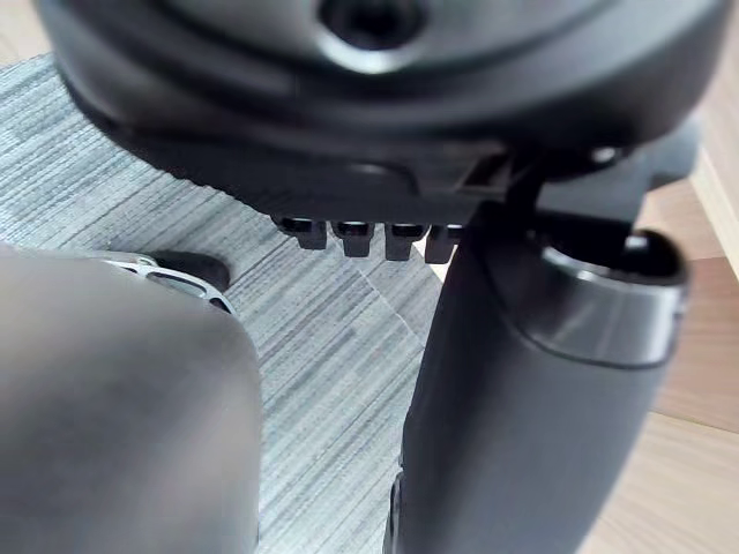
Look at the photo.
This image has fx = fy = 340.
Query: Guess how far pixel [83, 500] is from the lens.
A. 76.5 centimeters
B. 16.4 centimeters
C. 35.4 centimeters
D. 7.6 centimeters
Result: D
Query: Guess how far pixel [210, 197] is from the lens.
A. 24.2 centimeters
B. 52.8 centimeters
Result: B
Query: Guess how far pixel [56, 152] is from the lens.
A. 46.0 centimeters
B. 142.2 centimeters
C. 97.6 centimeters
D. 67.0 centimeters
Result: A
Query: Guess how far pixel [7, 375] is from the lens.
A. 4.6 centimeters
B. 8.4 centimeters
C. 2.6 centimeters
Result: B
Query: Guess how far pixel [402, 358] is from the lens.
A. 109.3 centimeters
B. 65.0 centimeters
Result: B
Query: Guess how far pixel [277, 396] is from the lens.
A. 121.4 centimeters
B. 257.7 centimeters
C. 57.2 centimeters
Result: C
